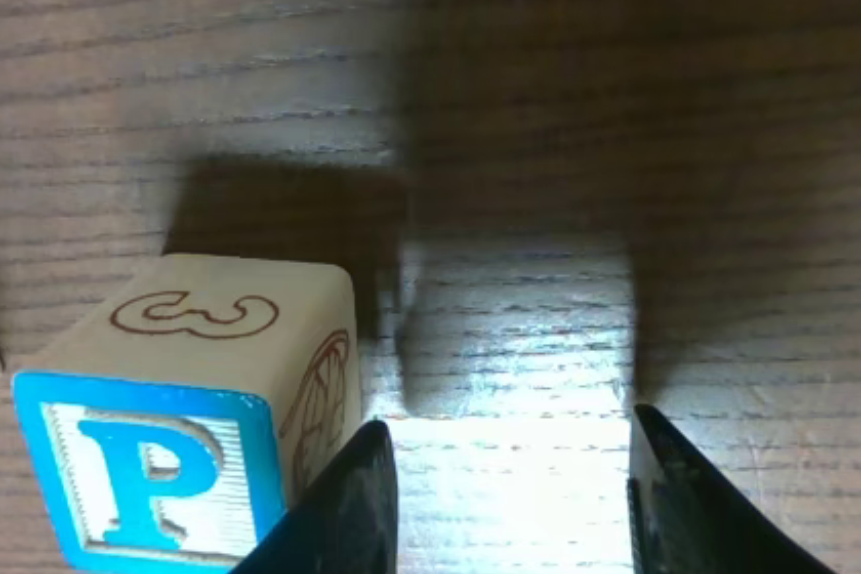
What is the lateral distance, with direction, from the gripper tips to the cube at <189, 396>? (Unit: centimeters)
3 centimetres to the left.
The cube at <189, 396> - up or down from the gripper's centerline in the wrist image?
Up.
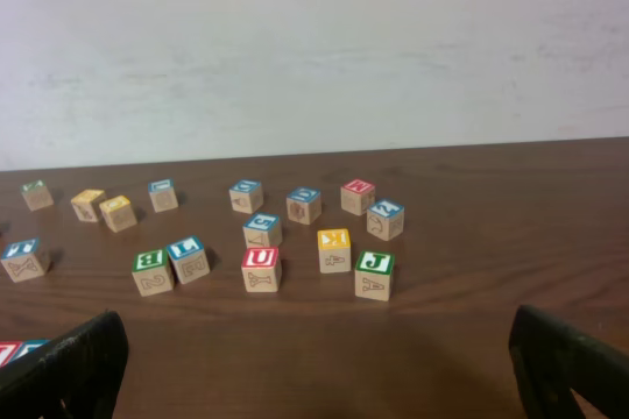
What is the lateral distance, with direction, from the gripper tips to the green-edged cube at <150, 268>? (Unit: centimeters)
15 centimetres to the left.
